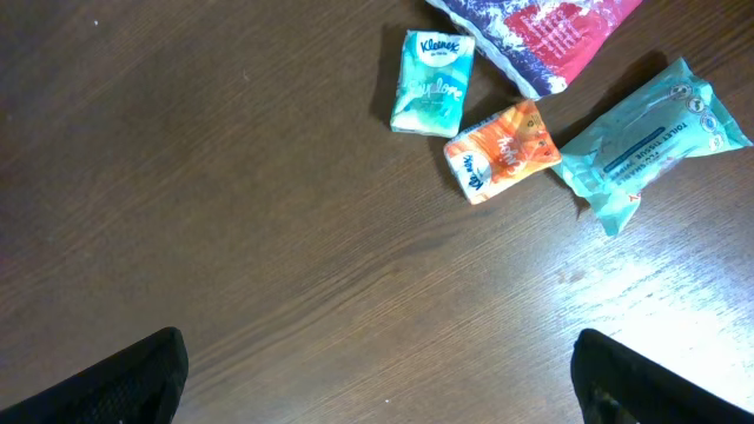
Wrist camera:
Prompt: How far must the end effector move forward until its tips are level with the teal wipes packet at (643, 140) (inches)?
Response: 7.9 inches more.

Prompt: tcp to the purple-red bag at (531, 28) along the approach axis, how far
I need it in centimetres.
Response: Estimated 20.8 centimetres.

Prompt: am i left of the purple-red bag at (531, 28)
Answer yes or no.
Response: Yes

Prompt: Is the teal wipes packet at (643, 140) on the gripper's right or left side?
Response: The teal wipes packet at (643, 140)? right.

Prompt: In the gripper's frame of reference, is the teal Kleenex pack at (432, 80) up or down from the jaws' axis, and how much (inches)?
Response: Shift 1.6 inches up.

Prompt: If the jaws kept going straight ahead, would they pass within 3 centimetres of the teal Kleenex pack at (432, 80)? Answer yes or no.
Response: No

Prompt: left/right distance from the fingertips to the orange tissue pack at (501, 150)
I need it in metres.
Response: 0.097 metres right, more or less.

